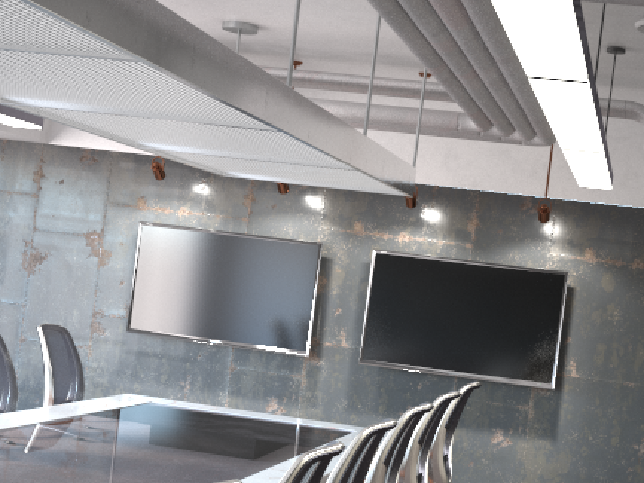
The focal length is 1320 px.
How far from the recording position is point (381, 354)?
10.8 meters

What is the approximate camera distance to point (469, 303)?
10.7 meters

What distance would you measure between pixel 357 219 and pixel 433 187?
69cm

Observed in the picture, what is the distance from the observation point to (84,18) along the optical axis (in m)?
3.72

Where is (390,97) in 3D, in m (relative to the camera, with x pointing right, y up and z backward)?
(0.57, 1.20, -11.05)

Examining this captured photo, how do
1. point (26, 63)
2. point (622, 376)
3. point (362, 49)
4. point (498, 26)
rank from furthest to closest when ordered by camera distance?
point (622, 376) > point (362, 49) > point (498, 26) > point (26, 63)

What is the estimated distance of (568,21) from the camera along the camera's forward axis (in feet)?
11.6

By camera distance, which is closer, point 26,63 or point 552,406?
point 26,63

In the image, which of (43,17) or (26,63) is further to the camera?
(26,63)

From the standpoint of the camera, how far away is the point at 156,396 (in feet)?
37.4

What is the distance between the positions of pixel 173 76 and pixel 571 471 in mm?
7000

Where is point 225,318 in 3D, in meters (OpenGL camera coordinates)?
(-0.81, -0.65, -11.15)

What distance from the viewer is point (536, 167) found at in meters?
10.7

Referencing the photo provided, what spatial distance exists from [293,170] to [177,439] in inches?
79.5

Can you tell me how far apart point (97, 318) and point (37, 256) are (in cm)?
78

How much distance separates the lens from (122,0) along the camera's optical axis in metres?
3.96

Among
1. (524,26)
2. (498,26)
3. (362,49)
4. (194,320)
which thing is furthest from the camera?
(194,320)

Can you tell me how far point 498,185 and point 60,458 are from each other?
574 cm

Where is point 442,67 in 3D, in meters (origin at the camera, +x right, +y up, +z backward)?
(0.62, 0.88, -6.76)

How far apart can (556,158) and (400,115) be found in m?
2.04

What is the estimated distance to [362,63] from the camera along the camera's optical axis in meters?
10.3

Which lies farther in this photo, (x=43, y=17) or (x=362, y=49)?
(x=362, y=49)

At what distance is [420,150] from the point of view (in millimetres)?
10967
